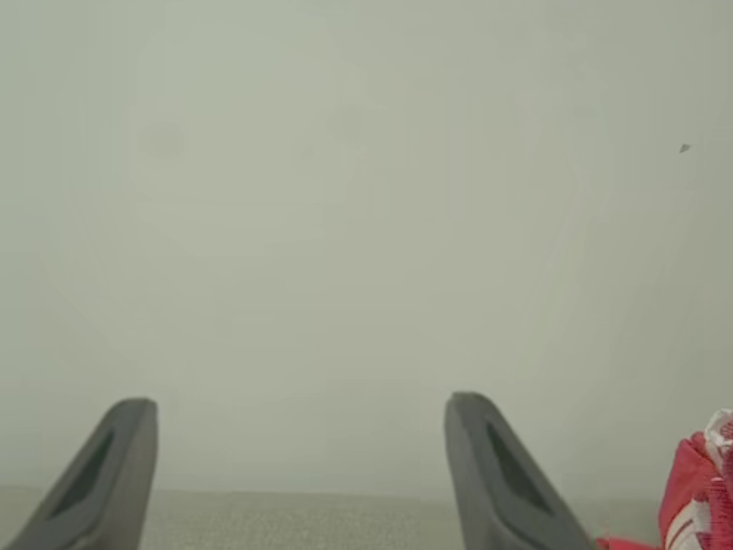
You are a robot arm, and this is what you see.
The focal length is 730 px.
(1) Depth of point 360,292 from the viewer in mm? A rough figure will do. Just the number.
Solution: 568
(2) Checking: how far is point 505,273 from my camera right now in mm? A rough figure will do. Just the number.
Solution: 562
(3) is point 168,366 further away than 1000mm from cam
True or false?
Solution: False
